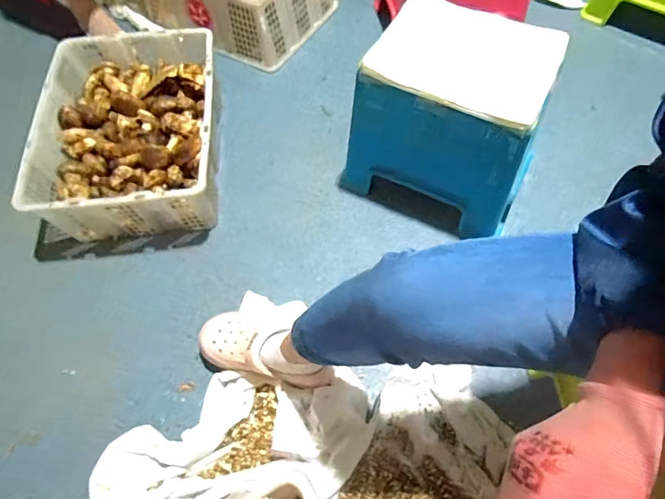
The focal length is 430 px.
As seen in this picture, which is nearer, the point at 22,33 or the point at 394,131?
the point at 394,131

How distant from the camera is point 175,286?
0.878 metres

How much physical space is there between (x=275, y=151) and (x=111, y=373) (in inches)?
23.08

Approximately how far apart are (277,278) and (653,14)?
1.195m

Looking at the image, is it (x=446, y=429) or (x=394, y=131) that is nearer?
(x=446, y=429)

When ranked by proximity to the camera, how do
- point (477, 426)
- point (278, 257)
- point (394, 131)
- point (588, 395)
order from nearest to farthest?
point (588, 395)
point (477, 426)
point (394, 131)
point (278, 257)

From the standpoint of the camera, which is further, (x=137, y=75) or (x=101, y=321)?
(x=137, y=75)

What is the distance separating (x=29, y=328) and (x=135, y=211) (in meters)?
0.301

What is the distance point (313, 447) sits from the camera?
0.679m

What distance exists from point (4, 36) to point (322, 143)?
2.984 ft

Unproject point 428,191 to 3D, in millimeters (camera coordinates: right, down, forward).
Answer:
(195, -116, 857)

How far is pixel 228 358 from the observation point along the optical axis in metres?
0.728

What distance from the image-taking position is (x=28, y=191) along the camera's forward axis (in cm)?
81.0

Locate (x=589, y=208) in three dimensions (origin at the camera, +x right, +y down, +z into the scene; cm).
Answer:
(56.8, -9.0, 91.4)

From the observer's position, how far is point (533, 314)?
1.111ft

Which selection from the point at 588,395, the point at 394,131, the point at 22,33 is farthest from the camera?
the point at 22,33

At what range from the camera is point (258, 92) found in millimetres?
1110

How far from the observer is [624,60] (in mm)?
1119

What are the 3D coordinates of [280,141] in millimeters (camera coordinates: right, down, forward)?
(-123, -258, 1042)

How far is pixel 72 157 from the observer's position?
0.916 m

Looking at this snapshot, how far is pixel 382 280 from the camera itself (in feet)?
1.191

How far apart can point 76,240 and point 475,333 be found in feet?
2.892

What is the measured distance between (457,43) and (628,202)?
512mm
